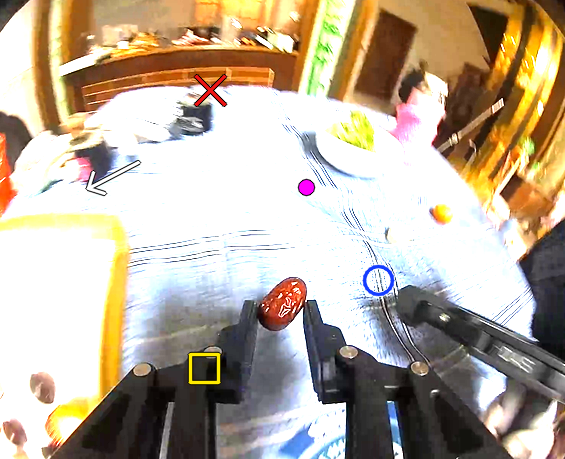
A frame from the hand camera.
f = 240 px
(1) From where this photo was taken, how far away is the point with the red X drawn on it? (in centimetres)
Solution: 46.8 cm.
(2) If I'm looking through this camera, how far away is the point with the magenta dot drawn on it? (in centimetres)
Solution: 25.2 cm.
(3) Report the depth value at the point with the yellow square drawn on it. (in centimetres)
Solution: 6.4 cm.
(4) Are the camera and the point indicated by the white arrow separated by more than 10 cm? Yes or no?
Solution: Yes.
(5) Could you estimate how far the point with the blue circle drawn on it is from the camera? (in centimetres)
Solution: 21.0 cm.
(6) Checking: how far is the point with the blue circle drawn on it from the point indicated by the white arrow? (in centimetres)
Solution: 35.6 cm.
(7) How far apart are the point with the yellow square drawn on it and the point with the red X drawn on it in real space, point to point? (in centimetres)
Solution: 57.0 cm.
